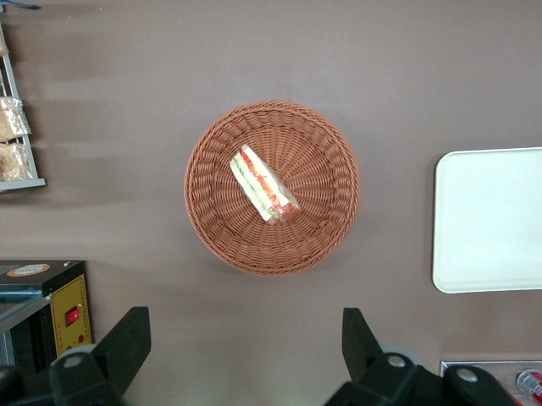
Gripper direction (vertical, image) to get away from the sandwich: down.
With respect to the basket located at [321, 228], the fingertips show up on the left side of the frame.
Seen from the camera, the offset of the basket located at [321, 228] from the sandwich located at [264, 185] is 0.10 m to the right, 0.07 m down and 0.09 m forward.
